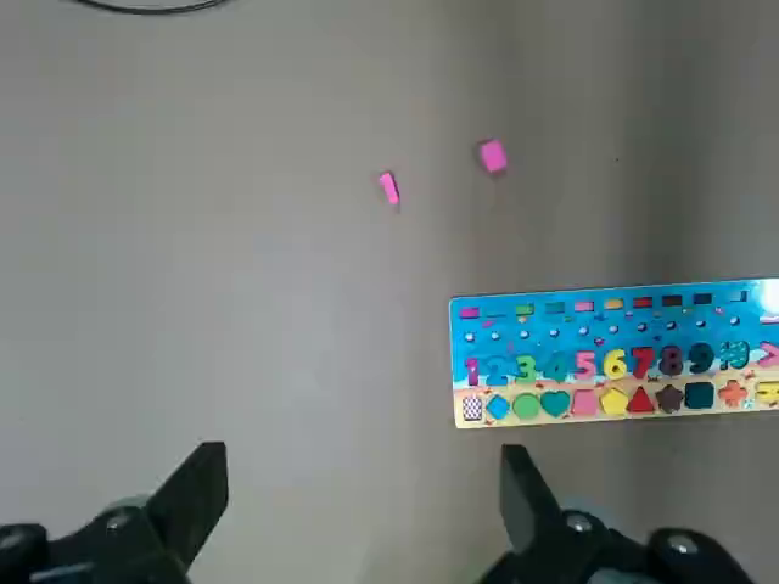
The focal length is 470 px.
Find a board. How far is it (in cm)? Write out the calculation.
Pixel: (674, 349)
Edges: (613, 289), (620, 419)
Size in pixels = sqrt((620 - 613)**2 + (419 - 289)**2) = 130 px
Real size ~ 17.7 cm
Distance from the camera = focal length * real size / size in pixels = 470 * 17.7 / 130 = 64.0 cm
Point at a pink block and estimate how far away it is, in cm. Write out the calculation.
Pixel: (493, 155)
Edges: (488, 140), (498, 170)
Size in pixels = sqrt((498 - 488)**2 + (170 - 140)**2) = 32 px
Real size ~ 3.8 cm
Distance from the camera = focal length * real size / size in pixels = 470 * 3.8 / 32 = 55.8 cm
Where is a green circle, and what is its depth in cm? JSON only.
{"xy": [526, 404], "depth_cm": 62.8}
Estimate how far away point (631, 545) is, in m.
0.097
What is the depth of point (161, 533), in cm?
10.6
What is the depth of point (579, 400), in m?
0.626
